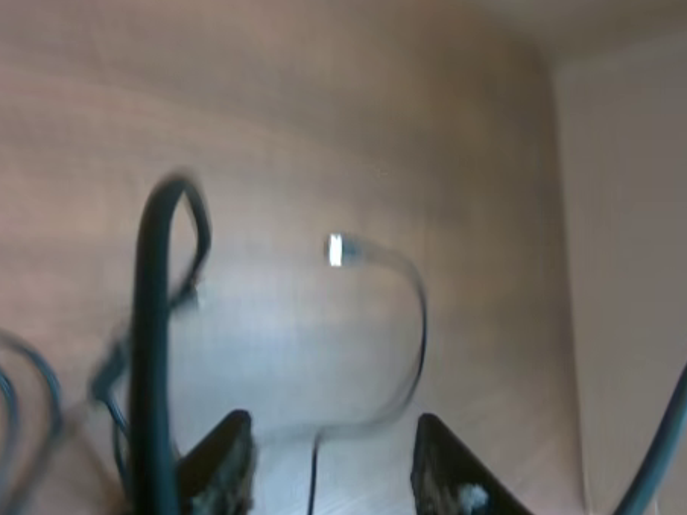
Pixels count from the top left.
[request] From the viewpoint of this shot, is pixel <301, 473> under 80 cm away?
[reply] yes
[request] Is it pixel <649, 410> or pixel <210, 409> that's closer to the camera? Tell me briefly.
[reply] Should be pixel <210, 409>.
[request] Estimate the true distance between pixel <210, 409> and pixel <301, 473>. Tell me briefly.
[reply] They're about 9.7 cm apart.
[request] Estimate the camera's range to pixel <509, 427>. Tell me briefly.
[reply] That's 62.1 cm.
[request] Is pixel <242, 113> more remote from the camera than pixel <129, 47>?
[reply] yes
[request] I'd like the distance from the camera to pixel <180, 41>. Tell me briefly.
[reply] 30.8 cm.
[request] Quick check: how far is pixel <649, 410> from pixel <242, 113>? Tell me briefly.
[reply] Close to 77.8 cm.
